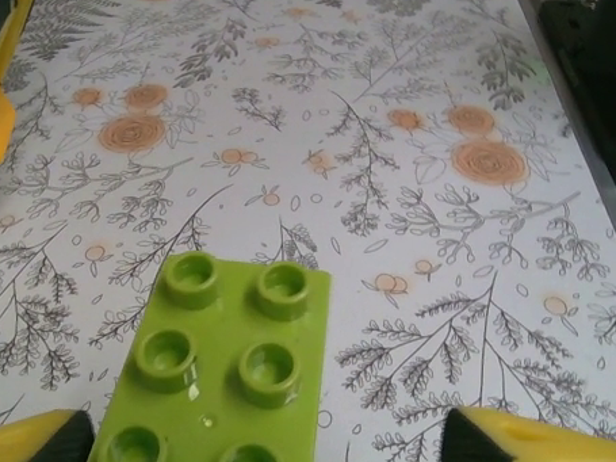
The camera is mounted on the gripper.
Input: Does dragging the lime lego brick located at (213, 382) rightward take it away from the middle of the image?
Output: No
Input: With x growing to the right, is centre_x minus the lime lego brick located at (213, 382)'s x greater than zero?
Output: Yes
